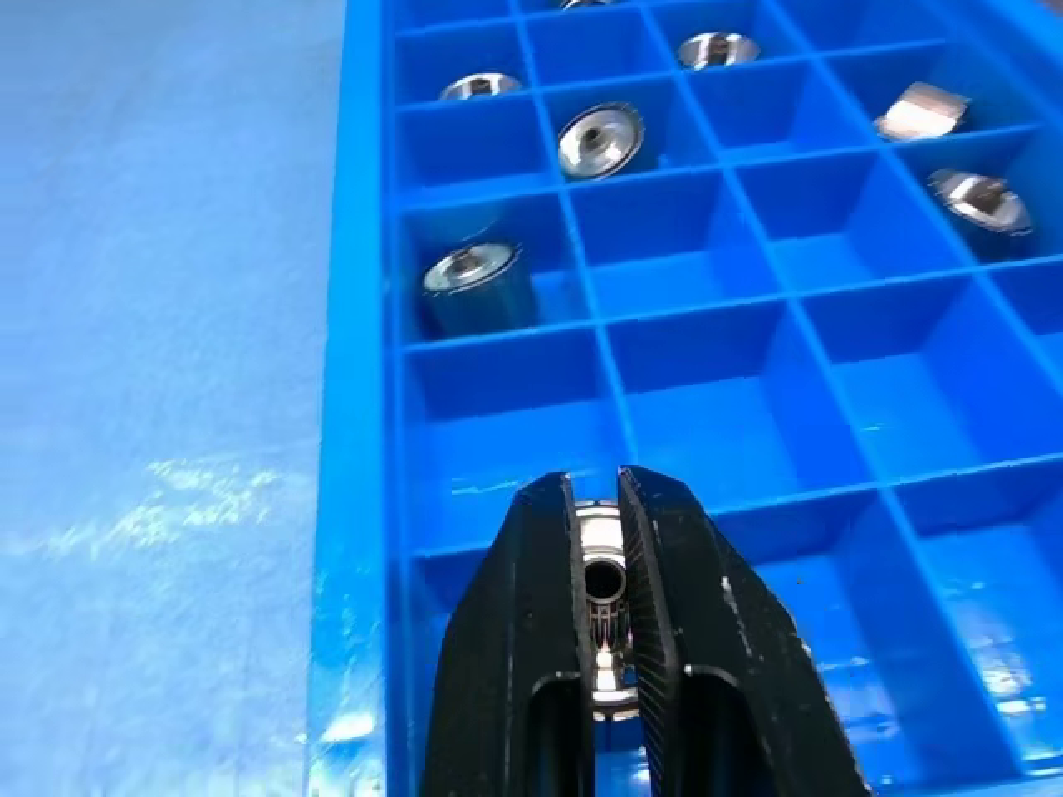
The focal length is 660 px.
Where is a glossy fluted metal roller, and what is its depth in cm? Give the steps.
Location: (477, 291)
Endpoints: (422, 298), (530, 280)
Size in pixels = √((530 − 422)² + (298 − 280)²) = 109 px
Physical size ≈ 3.2 cm
Depth = focal length × physical size ÷ size in pixels = 660 × 3.2 ÷ 109 = 19.4 cm
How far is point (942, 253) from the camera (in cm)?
18.2
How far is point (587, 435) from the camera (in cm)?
18.6
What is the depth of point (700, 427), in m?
0.188
